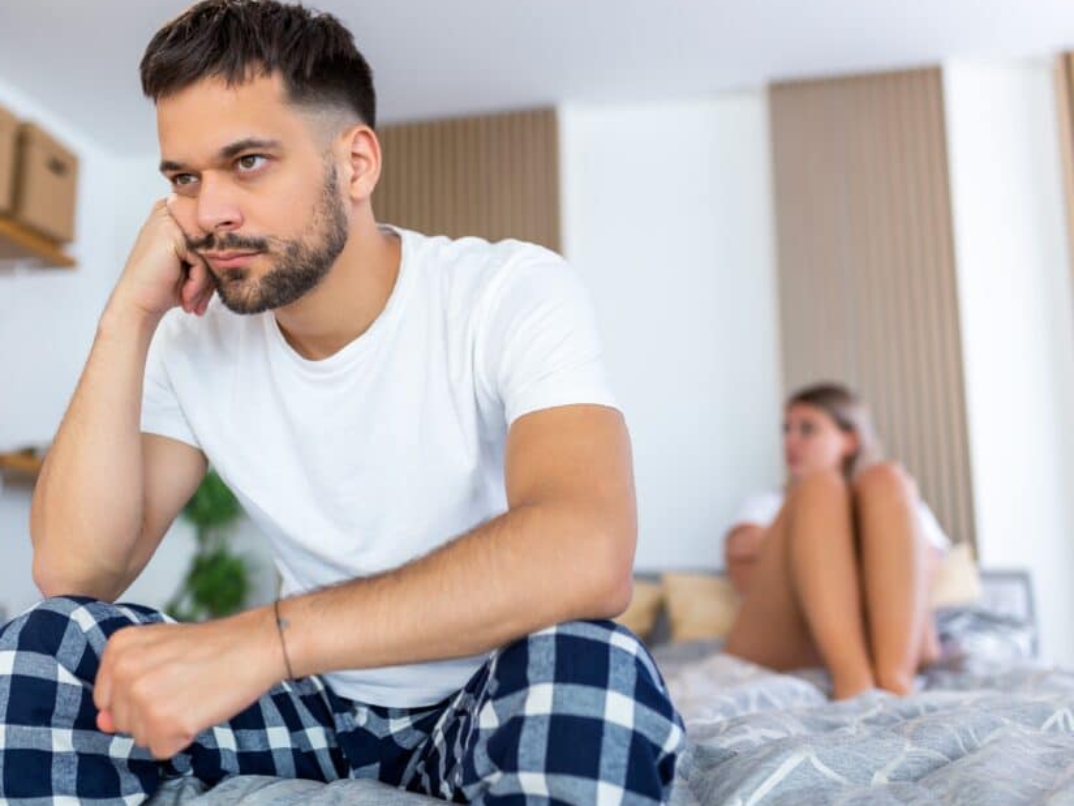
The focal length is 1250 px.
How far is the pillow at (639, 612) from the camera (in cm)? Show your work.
Endpoints: (654, 580), (631, 630)
Real size ≈ 17.8 cm
Size in pixels = √((654 - 631)² + (630 - 580)²) = 55 px
Depth = focal length × real size / size in pixels = 1250 × 17.8 / 55 = 404.5 cm
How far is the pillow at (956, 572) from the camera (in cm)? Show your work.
Endpoints: (957, 543), (956, 606)
Real size ≈ 18.6 cm
Size in pixels = √((957 - 956)² + (606 - 543)²) = 63 px
Depth = focal length × real size / size in pixels = 1250 × 18.6 / 63 = 369.0 cm
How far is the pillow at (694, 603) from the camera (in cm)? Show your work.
Endpoints: (664, 604), (737, 604)
Real size ≈ 22.4 cm
Size in pixels = 737 - 664 = 73 px
Depth = focal length × real size / size in pixels = 1250 × 22.4 / 73 = 383.6 cm
